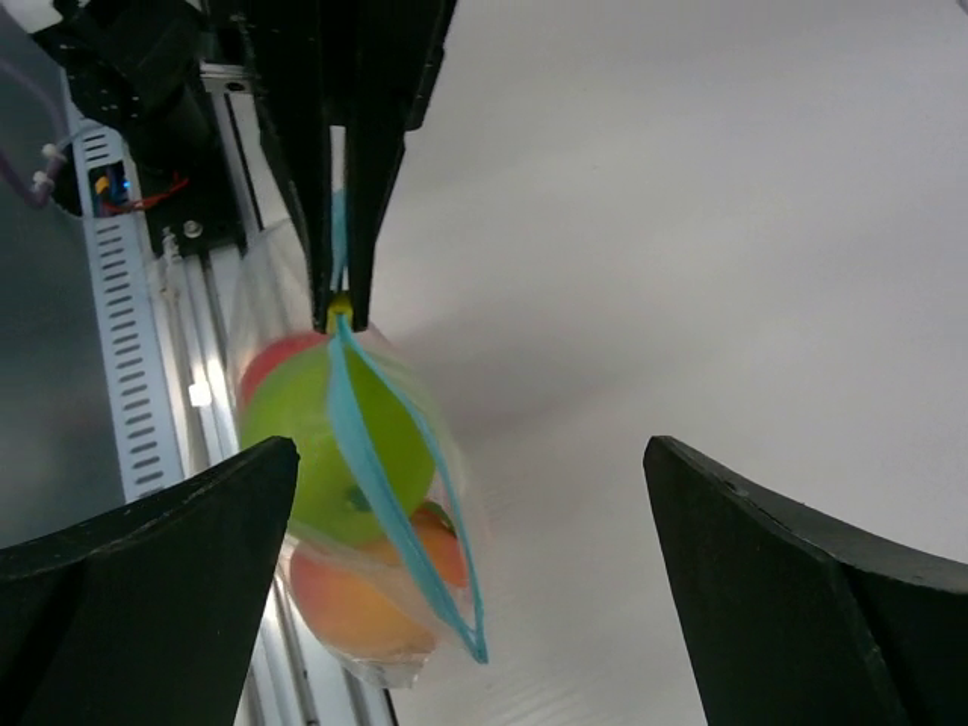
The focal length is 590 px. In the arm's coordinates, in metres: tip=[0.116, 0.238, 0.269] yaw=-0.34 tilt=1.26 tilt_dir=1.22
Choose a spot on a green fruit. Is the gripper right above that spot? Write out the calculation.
Green fruit: at (288, 407)
Where the gripper would land: (456, 546)
Gap right in the image ≈ -0.064 m
Gap up in the image ≈ 0.030 m
Image right, in the arm's axes = (cos(yaw), sin(yaw)) = (cos(-0.34), sin(-0.34)) = (0.943, -0.333)
Image up, in the arm's axes = (-sin(yaw), cos(yaw)) = (0.333, 0.943)
Move = gap right × image right + gap up × image up = -0.064 × (0.943, -0.333) + 0.030 × (0.333, 0.943) = (-0.050, 0.050) m
Target = tip + move = (0.116, 0.238) + (-0.050, 0.050) = (0.066, 0.288) m
Length of the move = √((-0.050)² + 0.050²) = 0.071 m
Lined up (within 0.02 m)? 0.071 ≥ 0.02, so no
